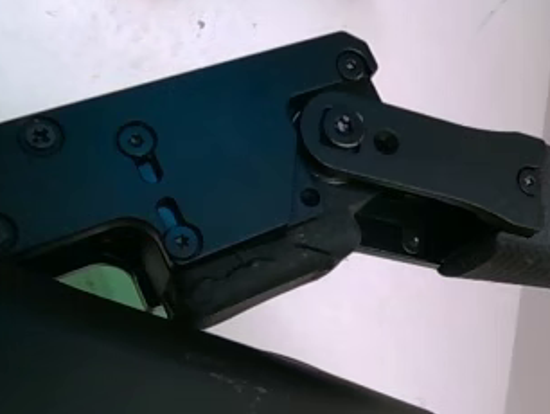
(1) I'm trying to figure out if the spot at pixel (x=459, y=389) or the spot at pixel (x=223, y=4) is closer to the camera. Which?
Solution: The spot at pixel (x=223, y=4)
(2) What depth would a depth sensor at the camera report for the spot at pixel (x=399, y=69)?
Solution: 45.8 cm
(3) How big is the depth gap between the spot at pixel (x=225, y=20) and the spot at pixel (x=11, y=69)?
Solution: 8.3 cm
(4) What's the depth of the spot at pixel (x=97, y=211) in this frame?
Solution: 8.2 cm
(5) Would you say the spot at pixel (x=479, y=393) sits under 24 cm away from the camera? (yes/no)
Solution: No
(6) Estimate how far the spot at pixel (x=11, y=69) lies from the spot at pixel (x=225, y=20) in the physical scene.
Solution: 10.7 cm
